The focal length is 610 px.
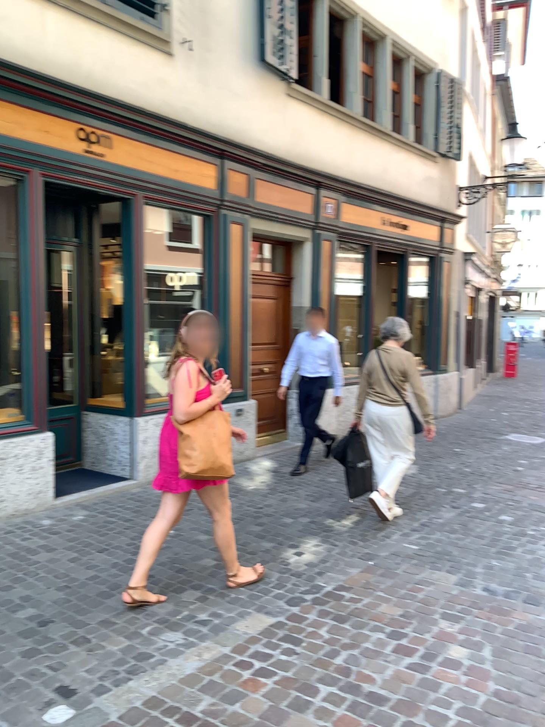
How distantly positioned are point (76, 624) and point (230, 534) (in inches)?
37.3

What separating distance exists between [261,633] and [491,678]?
1.10m

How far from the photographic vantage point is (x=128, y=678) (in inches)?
107

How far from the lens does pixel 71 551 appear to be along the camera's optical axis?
4.10m

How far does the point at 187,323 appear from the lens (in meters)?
3.48

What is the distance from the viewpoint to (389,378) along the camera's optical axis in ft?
16.0

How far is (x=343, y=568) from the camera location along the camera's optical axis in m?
3.94

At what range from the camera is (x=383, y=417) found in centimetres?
491

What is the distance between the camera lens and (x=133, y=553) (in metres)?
4.09

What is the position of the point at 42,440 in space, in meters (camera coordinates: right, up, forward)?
(-1.90, -0.65, 4.98)

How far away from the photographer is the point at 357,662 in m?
2.83

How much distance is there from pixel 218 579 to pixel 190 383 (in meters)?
1.26

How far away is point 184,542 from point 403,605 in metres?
1.63

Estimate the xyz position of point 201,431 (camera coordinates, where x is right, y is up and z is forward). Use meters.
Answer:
(-0.39, -0.38, 3.28)

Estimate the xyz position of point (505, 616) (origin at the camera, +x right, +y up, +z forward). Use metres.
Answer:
(1.25, -1.38, 3.29)

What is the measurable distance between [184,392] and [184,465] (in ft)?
1.33

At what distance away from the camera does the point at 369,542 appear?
14.5ft

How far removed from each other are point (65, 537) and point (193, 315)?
2041 millimetres
